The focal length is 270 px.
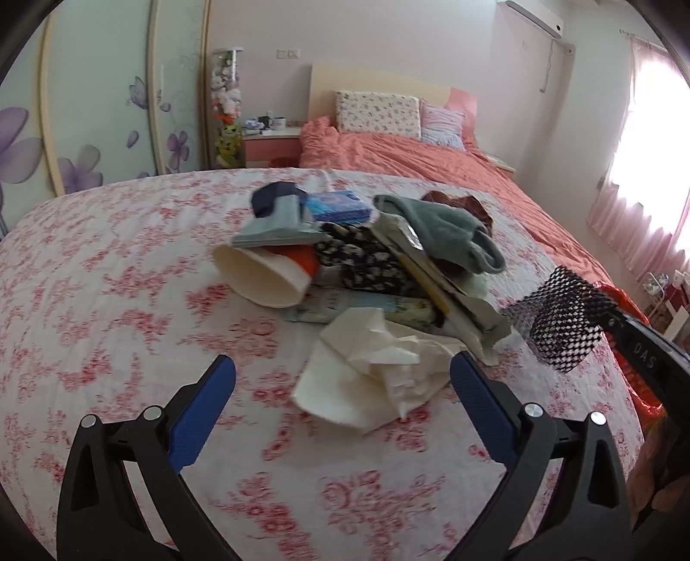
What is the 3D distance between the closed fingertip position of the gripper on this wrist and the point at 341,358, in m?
0.045

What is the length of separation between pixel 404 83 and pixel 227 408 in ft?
7.861

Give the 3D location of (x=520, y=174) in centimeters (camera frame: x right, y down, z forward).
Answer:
(214.0, -127.9, 251.0)

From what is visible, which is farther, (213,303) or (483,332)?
(213,303)

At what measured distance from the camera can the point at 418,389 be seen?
0.149m

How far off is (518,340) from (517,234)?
9.19 inches

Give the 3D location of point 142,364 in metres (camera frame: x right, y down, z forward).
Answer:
(-0.144, 0.060, 0.145)

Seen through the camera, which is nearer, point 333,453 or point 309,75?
point 333,453

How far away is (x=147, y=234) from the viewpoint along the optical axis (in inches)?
9.98

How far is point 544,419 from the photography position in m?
0.055

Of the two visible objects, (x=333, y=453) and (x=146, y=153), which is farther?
(x=146, y=153)

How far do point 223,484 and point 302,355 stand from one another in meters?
0.101

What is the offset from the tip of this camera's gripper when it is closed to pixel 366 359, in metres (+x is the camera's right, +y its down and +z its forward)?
(0.013, 0.006, 0.006)

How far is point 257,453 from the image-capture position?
0.398ft

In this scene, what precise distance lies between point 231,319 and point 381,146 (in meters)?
1.684

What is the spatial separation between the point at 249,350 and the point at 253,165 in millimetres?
1950

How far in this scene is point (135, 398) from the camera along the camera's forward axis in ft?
0.410

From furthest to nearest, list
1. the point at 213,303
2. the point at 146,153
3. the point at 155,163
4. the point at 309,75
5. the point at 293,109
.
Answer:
1. the point at 293,109
2. the point at 309,75
3. the point at 155,163
4. the point at 146,153
5. the point at 213,303

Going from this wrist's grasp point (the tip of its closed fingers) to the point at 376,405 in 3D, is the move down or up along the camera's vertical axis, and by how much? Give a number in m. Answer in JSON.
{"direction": "down", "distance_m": 0.036}

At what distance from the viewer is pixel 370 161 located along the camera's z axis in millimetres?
1294

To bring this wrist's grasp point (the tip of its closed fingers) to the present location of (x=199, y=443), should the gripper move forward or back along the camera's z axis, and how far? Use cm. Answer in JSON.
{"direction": "back", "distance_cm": 6.1}

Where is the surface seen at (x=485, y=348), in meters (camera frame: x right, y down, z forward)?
(0.104, 0.049, 0.172)

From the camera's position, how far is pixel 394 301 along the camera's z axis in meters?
0.193

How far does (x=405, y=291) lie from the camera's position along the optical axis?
201 mm

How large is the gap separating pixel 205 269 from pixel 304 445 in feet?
0.574

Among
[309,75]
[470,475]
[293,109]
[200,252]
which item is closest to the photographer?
[470,475]

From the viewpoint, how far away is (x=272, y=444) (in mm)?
127
